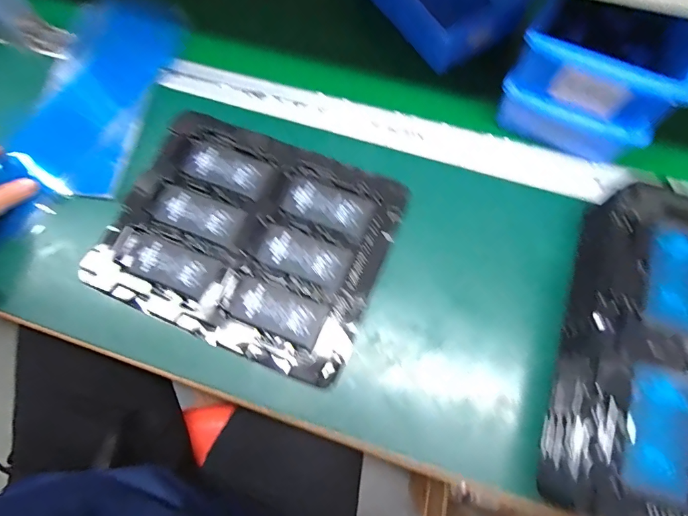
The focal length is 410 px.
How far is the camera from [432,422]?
36.7 cm

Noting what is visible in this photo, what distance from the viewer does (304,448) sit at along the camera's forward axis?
0.488 metres

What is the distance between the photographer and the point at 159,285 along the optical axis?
0.403 m

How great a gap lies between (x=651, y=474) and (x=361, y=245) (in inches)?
11.01

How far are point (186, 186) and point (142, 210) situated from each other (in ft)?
0.165

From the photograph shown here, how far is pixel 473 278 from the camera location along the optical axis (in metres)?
0.407

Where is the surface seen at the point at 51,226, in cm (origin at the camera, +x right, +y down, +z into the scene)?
(-30.9, -3.3, 43.1)

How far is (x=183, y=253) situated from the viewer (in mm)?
411

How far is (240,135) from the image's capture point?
0.443 m

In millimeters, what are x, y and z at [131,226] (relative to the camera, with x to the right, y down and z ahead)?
(-219, -32, 419)

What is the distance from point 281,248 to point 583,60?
0.307m

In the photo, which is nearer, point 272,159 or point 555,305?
point 555,305

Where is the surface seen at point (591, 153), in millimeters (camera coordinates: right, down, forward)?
(248, -105, 408)

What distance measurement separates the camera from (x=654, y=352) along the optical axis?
304 mm

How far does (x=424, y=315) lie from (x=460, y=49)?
30.6 centimetres

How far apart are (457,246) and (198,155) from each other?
0.949 ft

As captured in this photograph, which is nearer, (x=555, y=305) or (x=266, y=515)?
(x=555, y=305)

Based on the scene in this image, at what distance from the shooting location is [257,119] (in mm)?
458

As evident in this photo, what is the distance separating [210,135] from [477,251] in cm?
30.9

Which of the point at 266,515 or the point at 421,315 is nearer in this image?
the point at 421,315

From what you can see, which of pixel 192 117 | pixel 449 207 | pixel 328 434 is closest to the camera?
pixel 328 434

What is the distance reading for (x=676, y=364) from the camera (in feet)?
0.991

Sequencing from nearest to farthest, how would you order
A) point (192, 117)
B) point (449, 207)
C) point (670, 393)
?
point (670, 393), point (449, 207), point (192, 117)
